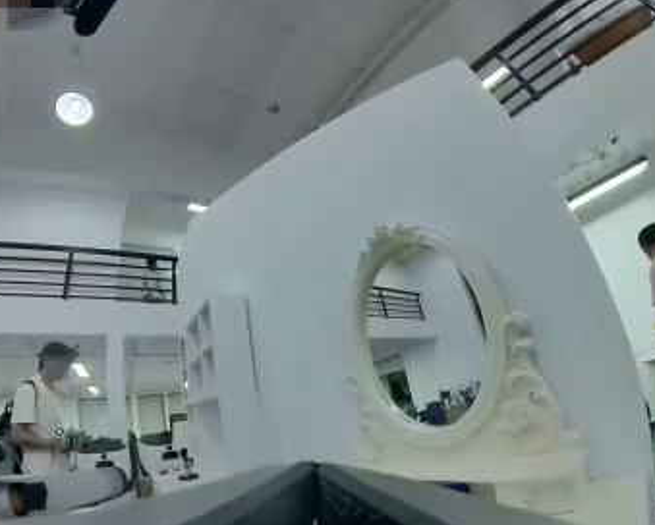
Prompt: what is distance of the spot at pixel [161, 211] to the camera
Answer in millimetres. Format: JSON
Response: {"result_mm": 4900}

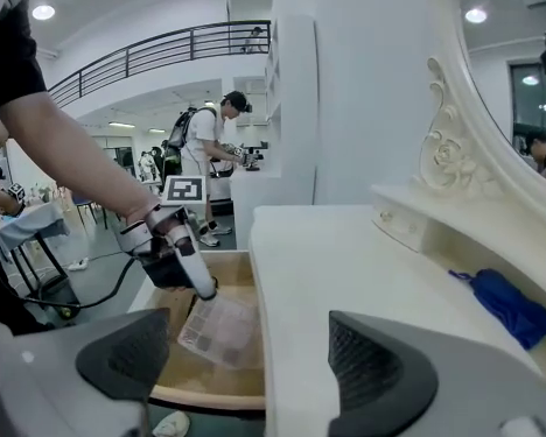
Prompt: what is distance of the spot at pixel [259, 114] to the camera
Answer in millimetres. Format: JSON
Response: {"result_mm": 3758}

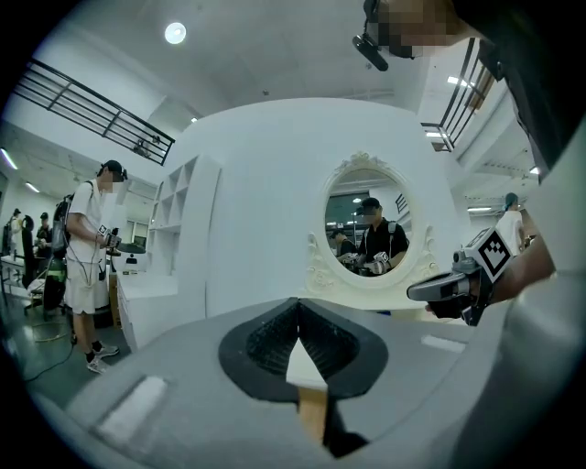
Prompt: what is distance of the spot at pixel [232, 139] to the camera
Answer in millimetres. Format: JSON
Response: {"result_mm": 1239}

